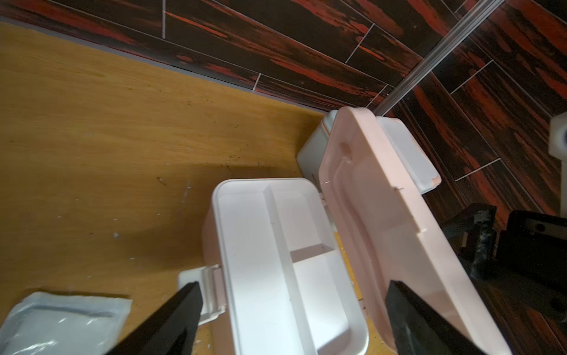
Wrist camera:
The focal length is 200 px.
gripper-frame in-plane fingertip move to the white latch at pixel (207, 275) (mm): left 82; down 81
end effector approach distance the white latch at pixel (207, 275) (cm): 7.4
